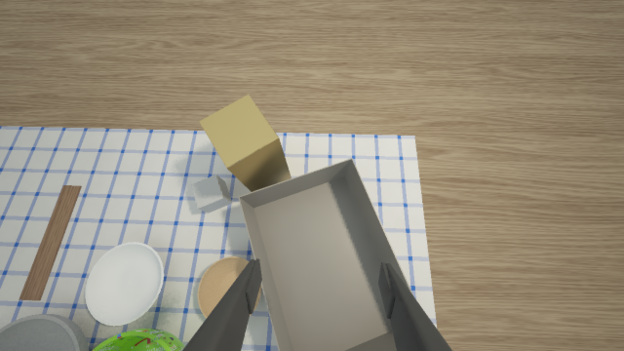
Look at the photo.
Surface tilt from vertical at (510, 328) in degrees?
Roughly 90 deg
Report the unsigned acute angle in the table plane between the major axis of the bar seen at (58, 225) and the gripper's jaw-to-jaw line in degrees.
Roughly 89 deg
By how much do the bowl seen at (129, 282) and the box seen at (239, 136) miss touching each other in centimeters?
Roughly 16.3 cm
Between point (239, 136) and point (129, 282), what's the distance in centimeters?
Roughly 30.1 cm
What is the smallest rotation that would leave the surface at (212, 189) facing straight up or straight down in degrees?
Roughly 0 deg
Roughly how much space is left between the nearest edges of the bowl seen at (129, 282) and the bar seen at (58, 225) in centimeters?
Roughly 8.9 cm
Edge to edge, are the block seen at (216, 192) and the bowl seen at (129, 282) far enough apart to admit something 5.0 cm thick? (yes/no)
Yes
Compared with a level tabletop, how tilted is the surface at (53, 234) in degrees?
Roughly 0 deg
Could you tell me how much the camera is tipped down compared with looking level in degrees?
Roughly 72 deg
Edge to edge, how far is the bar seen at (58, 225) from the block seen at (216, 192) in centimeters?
Roughly 21.4 cm
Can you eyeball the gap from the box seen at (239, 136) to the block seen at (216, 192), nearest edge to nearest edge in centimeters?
Roughly 3.3 cm
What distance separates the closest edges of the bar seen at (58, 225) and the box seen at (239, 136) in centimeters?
Roughly 27.6 cm
